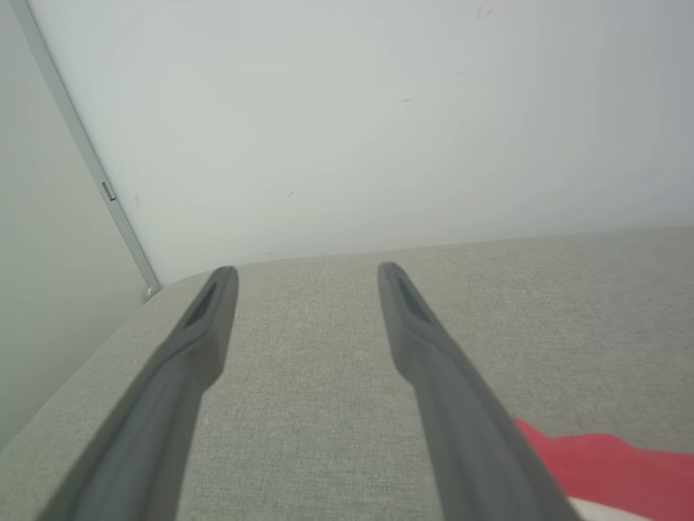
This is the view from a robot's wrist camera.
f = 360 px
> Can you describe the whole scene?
Two grey gripper fingers reach out over a flat, grey-beige surface with a fabric-like texture. A pale wall or panel stands behind it, and another pale panel with a grey edge is on the left. Something red and white is partly in view at the bottom right.
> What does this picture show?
It shows a gripper's two grey fingers over a mostly bare grey-beige surface beside pale walls, with part of a red and white item in the corner.
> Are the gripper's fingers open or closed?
They are open, with a gap between them.
> Could you check which is nearer to the camera, pixel 436,73 or pixel 349,432?
pixel 349,432
> Find the depth of the point at 646,463. (in cm) Write numbers in words.
eighteen centimetres
> Is pixel 363,290 located more distant from the camera compared to pixel 513,131? Answer yes or no.
no
